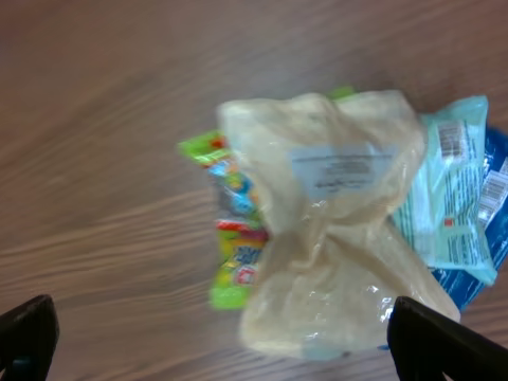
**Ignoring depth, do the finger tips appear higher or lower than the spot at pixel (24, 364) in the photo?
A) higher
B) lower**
A

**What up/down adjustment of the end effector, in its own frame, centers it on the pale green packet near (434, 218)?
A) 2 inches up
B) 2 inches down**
B

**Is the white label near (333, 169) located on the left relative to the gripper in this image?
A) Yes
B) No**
B

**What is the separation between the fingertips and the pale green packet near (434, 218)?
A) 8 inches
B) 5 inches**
A

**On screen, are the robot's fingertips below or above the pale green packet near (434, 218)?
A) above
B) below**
B

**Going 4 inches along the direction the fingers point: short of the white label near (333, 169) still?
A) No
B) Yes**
B

